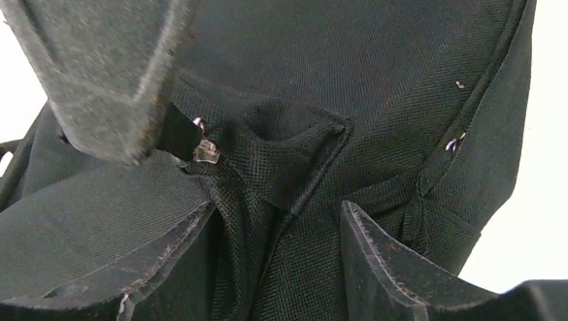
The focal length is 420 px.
How big is the depth gap between the spot at [549, 68] and the spot at [116, 134], in cm?
=> Depth difference is 16.7cm.
If you measured from the camera, would the spot at [462, 212] or the spot at [326, 282] be closer?
=> the spot at [326, 282]
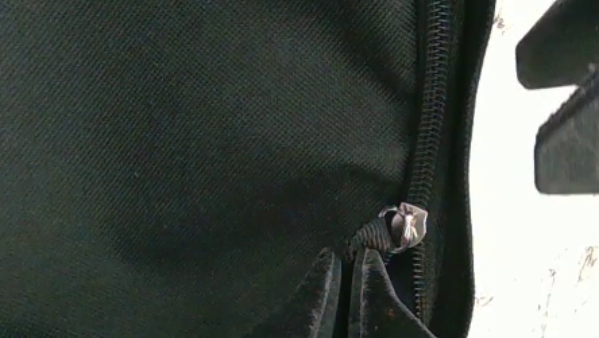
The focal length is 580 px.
How big is the depth gap between the spot at [580, 261] and the spot at [580, 94], in cm?
=> Depth difference is 20.9cm.
If you measured from the camera, would the spot at [27, 156] or the spot at [294, 119] be closer?
=> the spot at [27, 156]
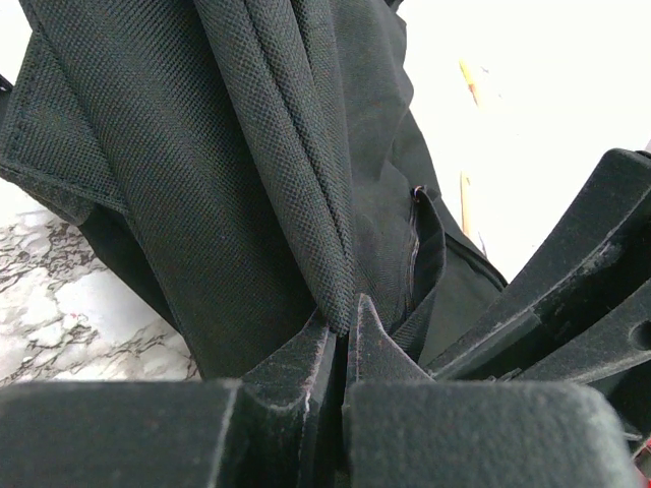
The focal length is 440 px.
How big is the depth gap between the spot at [426, 20] and the spot at [31, 303], in cm?
=> Depth difference is 34.9cm.
If you measured from the camera, would the spot at [89, 40] or the spot at [630, 28] be closer?
=> the spot at [89, 40]
